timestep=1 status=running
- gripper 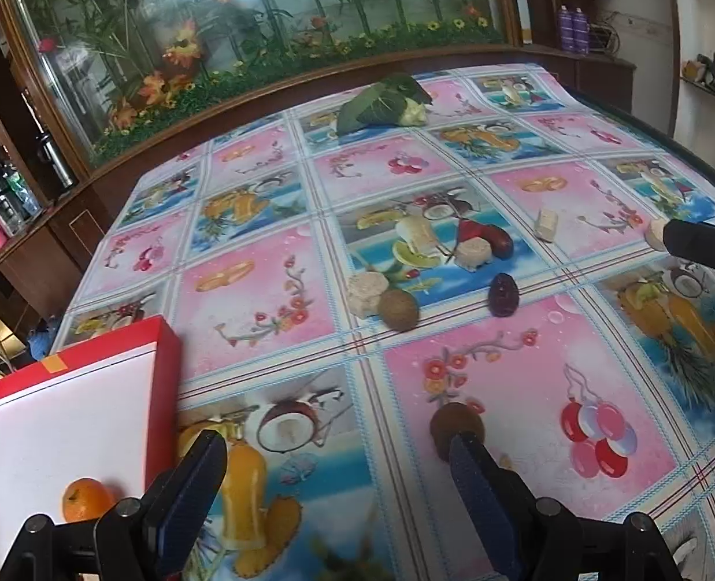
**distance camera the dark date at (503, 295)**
18.7 centimeters

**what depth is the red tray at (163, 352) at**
19.6 centimeters

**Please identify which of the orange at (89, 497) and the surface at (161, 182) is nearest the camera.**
the orange at (89, 497)

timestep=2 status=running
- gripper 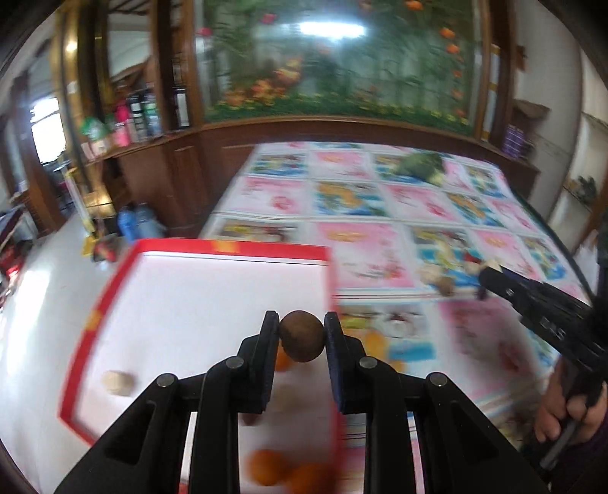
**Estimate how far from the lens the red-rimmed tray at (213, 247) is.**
27.5 centimeters

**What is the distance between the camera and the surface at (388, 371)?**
6.9 centimeters

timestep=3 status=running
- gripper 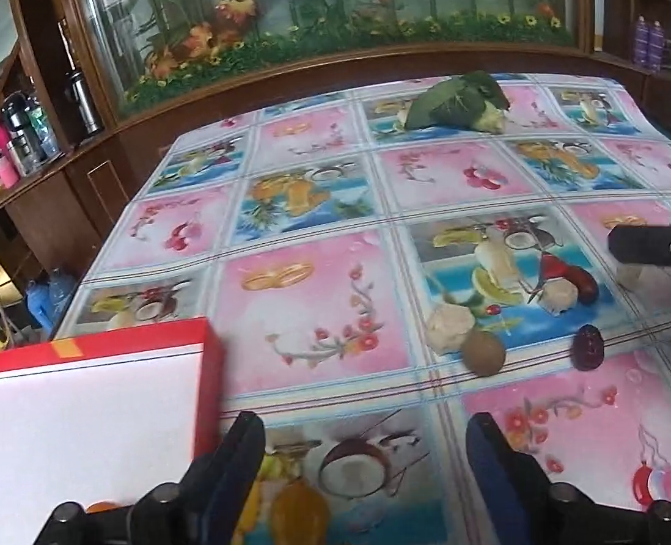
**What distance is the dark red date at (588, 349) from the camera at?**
16.1 centimeters

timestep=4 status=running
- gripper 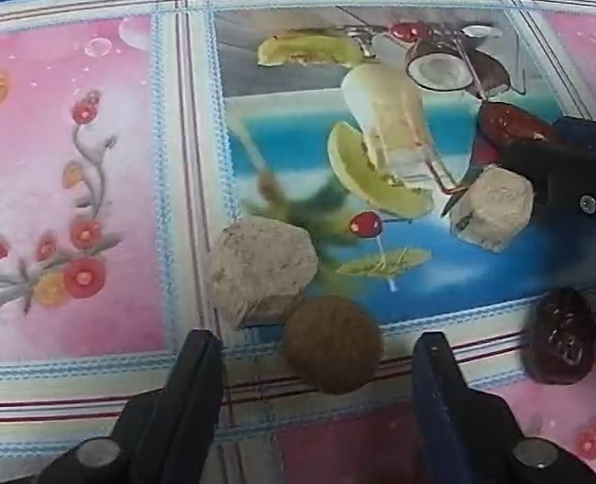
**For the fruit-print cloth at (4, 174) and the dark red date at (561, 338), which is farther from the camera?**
the fruit-print cloth

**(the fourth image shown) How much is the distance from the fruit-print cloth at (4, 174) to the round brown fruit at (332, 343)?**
10.9 centimeters

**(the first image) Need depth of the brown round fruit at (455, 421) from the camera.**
13.5 centimeters

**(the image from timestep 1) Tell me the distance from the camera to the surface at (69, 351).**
20.6 centimeters

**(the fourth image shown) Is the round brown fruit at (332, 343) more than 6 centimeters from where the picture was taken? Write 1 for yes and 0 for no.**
1

